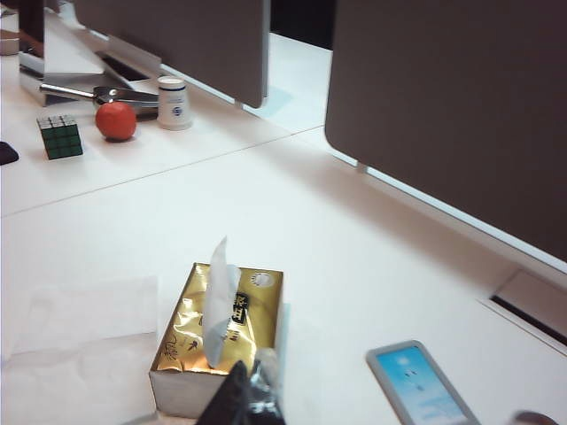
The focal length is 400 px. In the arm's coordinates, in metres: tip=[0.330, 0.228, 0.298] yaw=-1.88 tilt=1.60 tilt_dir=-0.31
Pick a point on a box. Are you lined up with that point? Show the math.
Box: pixel (186, 384)
Going straight down, the gripper lands: below the picture
Offset right in the picture ≈ -0.056 m
Offset up in the picture ≈ 0.147 m
Picture right, in the arm's axes = (cos(yaw), sin(yaw)) = (cos(-1.88), sin(-1.88)) = (-0.304, -0.953)
Picture up, in the arm's axes = (-sin(yaw), cos(yaw)) = (0.953, -0.304)
Move = offset right × picture right + offset up × picture up = -0.056 × (-0.304, -0.953) + 0.147 × (0.953, -0.304) = (0.157, 0.009) m
Goal = tip + move = (0.330, 0.228) + (0.157, 0.009) = (0.487, 0.237) m
Length of the move = √(0.157² + 0.009²) = 0.157 m
Lined up (within 0.02 m)? 0.157 ≥ 0.02, so no
